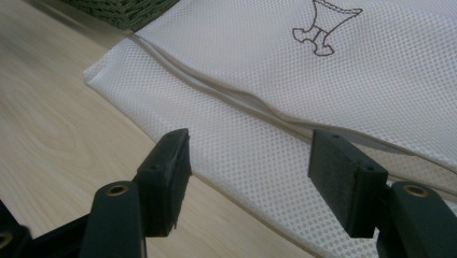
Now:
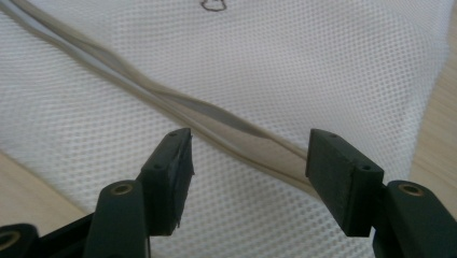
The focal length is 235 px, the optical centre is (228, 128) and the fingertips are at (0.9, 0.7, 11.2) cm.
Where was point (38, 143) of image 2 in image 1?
[203, 164]
